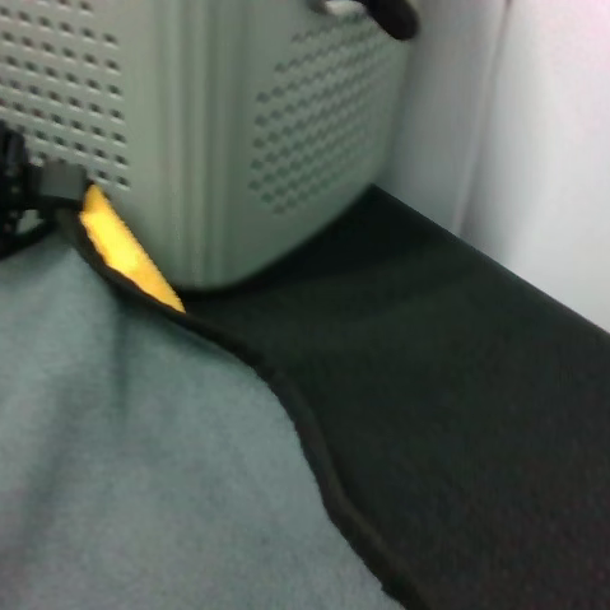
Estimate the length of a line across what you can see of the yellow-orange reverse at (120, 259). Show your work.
True size ≈ 1.7 cm
Endpoints: (109, 268), (140, 246)
Size in the image = √((140 - 109)² + (268 - 246)²) = 38 px
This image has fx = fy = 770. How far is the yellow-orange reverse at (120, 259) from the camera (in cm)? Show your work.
Depth = focal length × true size / size in the image = 770 × 1.7 / 38 = 34.4 cm
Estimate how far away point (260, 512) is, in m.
0.262
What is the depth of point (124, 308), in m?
0.338
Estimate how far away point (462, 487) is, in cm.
28.7
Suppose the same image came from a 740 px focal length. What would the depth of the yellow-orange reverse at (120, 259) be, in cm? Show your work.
Depth = focal length × true size / size in the image = 740 × 1.7 / 38 = 33.1 cm
